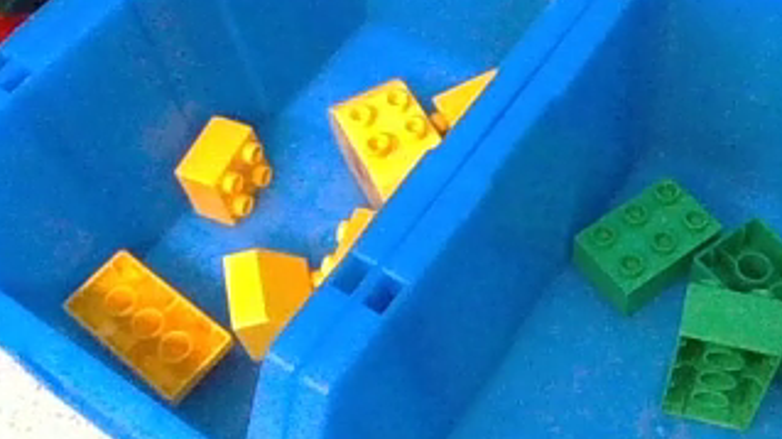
(1) Would pushing the green lego at (x=628, y=253) to the right, as seen from the camera, move it toward the yellow lego at (x=160, y=334)?
Solution: No.
(2) If a flashlight at the green lego at (x=628, y=253) were aimed straight at the yellow lego at (x=160, y=334), which way across the photo would its beam point, right or left?
Solution: Left.
